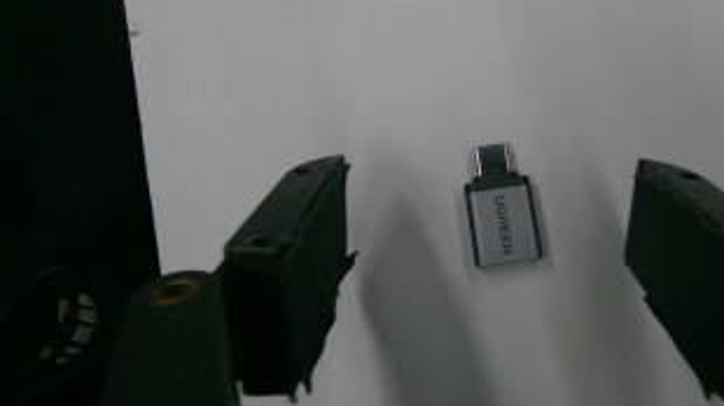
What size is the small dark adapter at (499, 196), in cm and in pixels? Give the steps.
Real span ≈ 2.7 cm
Edges: (492, 145), (509, 262)
Span in the image = √((509 − 492)² + (262 − 145)²) = 118 px
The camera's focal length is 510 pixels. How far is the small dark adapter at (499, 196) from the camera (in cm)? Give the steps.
Depth = focal length × real span / span in the image = 510 × 2.7 / 118 = 11.7 cm
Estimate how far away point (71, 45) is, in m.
0.18
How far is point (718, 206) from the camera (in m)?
0.07
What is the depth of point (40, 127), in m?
0.17
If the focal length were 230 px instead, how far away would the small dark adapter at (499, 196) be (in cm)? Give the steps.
Depth = focal length × real span / span in the image = 230 × 2.7 / 118 = 5.3 cm
